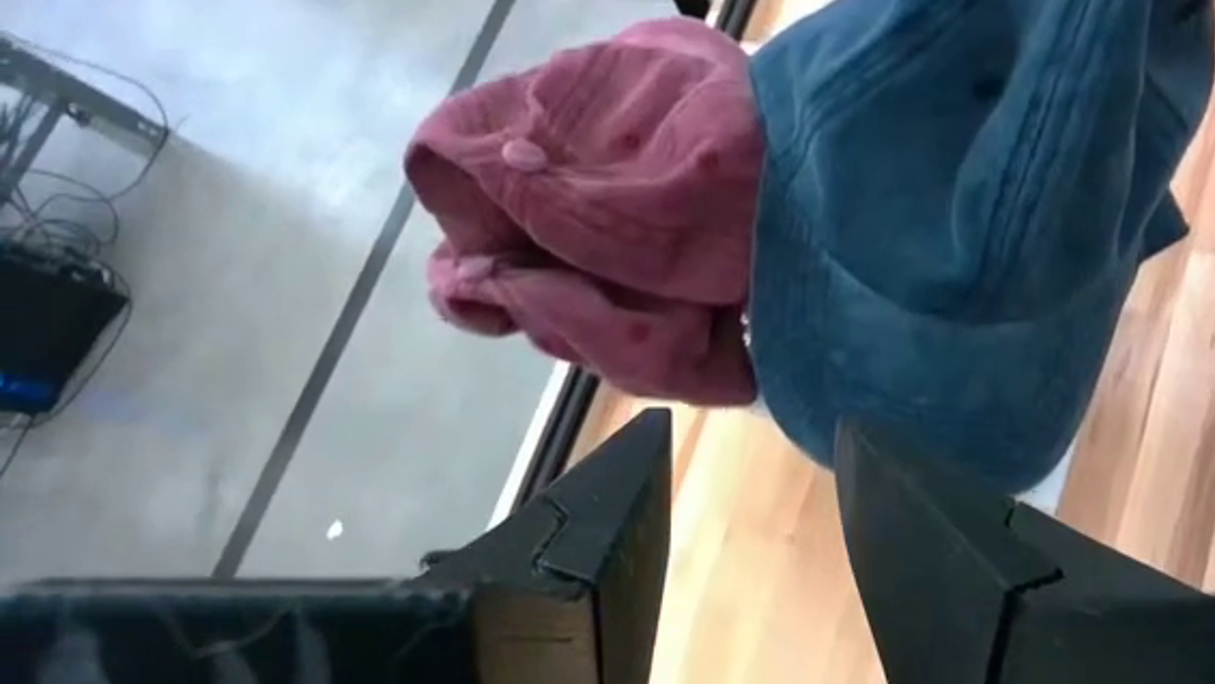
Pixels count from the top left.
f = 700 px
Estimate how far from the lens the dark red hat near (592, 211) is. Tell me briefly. Looks like 27 cm.
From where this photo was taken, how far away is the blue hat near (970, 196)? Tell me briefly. Estimated at 23 cm.
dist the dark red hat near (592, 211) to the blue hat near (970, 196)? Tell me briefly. roughly 14 cm
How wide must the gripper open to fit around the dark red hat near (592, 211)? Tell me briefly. 14 cm wide.
